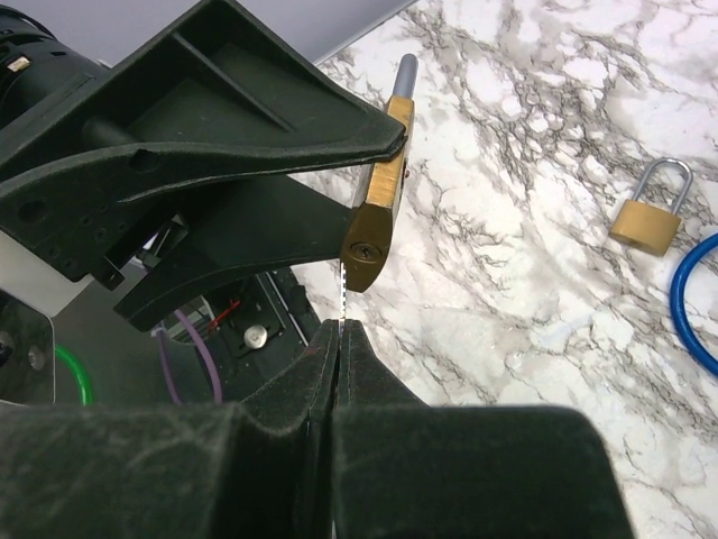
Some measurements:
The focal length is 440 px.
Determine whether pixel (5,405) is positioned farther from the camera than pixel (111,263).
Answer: nope
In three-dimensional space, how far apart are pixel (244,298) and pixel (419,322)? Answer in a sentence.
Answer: Measured in 3D, the distance from pixel (244,298) to pixel (419,322) is 22.1 cm.
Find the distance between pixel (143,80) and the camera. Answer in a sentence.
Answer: The depth of pixel (143,80) is 13.7 cm.
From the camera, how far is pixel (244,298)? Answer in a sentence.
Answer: The distance from the camera to pixel (244,298) is 55.3 cm.
